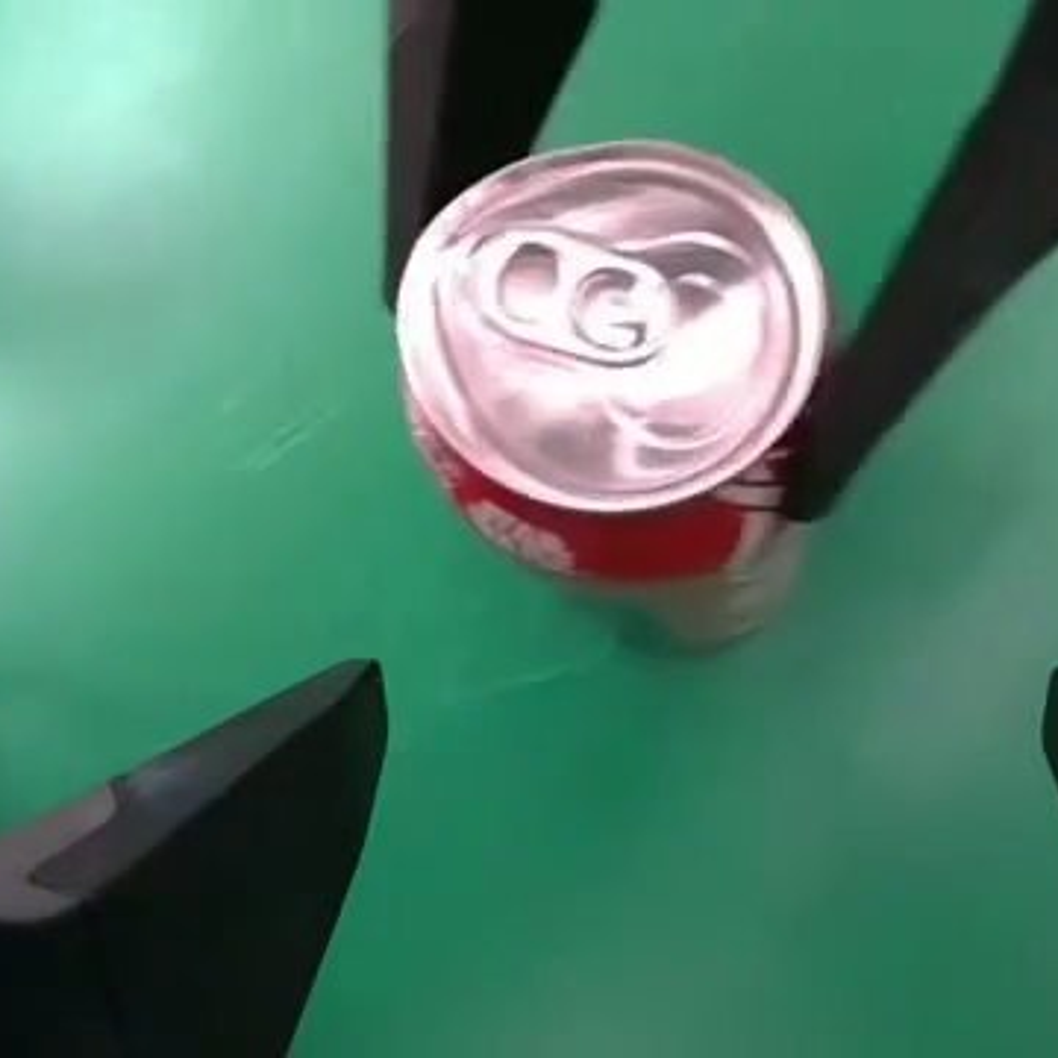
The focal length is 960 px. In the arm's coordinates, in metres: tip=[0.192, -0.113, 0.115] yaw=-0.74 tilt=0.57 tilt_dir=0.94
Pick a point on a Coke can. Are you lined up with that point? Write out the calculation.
Coke can: pixel (612, 304)
Where the gripper would land: (713, 726)
Offset right in the image: about -0.013 m
Offset up in the image: about 0.051 m
Image right, in the arm's axes = (cos(yaw), sin(yaw)) = (cos(-0.74), sin(-0.74)) = (0.738, -0.674)
Image up, in the arm's axes = (-sin(yaw), cos(yaw)) = (0.674, 0.738)
Move = offset right * image right + offset up * image up = -0.013 * (0.738, -0.674) + 0.051 * (0.674, 0.738) = (0.025, 0.046) m
Target = tip + move = (0.192, -0.113) + (0.025, 0.046) = (0.217, -0.067) m
Distance to move = sqrt(0.025^2 + 0.046^2) = 0.052 m
Lined up (within 0.02 m)? 0.052 >= 0.02, so no
